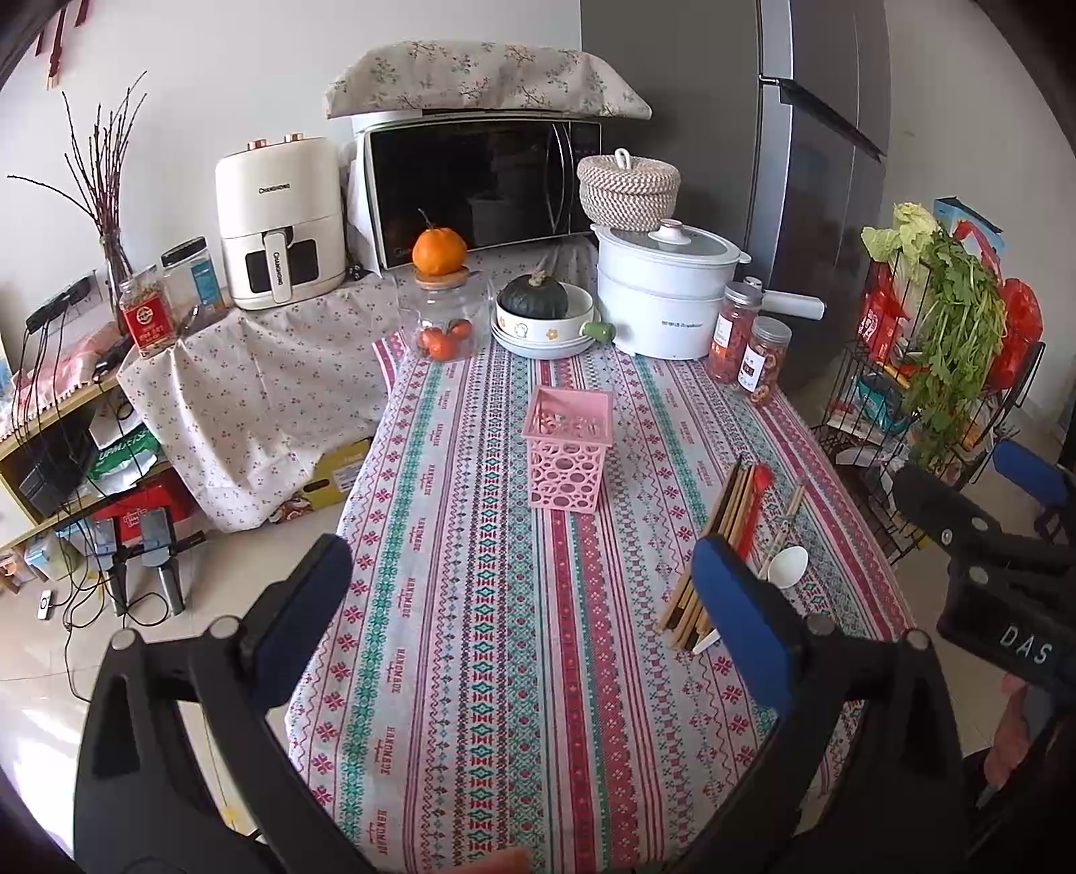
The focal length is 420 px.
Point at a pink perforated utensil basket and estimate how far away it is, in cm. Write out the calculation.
Pixel: (565, 471)
Opposite edges: (560, 509), (571, 389)
Size in the image = √((571 - 560)² + (509 - 389)²) = 121 px
Real size ≈ 11.8 cm
Distance = focal length · real size / size in the image = 420 · 11.8 / 121 = 41.0 cm
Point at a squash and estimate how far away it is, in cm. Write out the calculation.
Pixel: (536, 296)
Opposite edges: (500, 294), (567, 294)
Size in the image = 567 - 500 = 67 px
Real size ≈ 10.2 cm
Distance = focal length · real size / size in the image = 420 · 10.2 / 67 = 63.9 cm
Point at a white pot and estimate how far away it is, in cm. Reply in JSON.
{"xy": [663, 280], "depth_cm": 52.2}
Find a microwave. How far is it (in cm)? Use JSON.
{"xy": [495, 177], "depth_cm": 63.8}
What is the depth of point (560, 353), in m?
0.605
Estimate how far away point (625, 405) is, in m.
0.538
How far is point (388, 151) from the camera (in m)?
0.515
